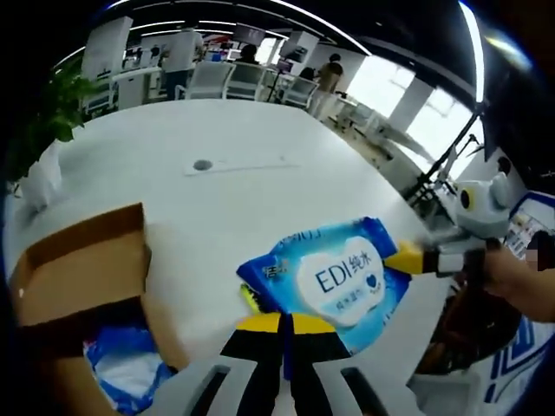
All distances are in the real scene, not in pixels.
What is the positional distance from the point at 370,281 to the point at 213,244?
8.56 inches

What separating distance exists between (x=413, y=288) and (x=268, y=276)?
41.3 cm

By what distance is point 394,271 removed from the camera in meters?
0.185

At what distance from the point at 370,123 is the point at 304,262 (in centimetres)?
492.7

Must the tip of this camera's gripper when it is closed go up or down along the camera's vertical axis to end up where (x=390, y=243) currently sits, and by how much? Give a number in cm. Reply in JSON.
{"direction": "up", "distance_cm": 3.0}

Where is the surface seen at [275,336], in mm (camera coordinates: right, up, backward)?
(-6, -55, -78)

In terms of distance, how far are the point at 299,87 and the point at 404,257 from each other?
3.212 meters

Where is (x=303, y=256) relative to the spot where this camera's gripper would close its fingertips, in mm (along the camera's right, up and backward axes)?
(15, 27, -13)

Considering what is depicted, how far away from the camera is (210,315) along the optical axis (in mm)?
196

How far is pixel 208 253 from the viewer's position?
0.812 ft

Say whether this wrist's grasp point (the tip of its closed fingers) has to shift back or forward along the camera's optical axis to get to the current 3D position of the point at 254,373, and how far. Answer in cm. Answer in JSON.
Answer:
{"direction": "back", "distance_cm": 7.3}

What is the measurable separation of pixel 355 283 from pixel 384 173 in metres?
2.303

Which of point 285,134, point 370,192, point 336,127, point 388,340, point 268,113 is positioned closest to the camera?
point 388,340

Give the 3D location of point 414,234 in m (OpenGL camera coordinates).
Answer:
(0.434, -0.029, -0.509)

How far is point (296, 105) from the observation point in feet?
8.829

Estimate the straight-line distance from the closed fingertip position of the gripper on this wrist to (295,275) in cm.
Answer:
1.8

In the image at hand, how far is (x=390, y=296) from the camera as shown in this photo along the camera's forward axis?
16.1 cm

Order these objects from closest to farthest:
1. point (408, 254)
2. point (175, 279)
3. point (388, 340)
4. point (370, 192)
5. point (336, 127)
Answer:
point (408, 254) → point (175, 279) → point (388, 340) → point (370, 192) → point (336, 127)

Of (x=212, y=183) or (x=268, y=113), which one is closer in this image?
(x=212, y=183)

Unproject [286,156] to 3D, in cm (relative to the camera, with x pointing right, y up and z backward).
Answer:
(0.0, 19.7, -49.4)

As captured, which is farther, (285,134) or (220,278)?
(285,134)

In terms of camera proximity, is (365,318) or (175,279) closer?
(365,318)

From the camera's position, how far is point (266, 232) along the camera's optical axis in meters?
0.308

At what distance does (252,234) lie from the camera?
29.6cm

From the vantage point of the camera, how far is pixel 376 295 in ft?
0.507

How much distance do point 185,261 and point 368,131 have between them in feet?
16.310

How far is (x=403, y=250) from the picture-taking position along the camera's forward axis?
7.21 inches
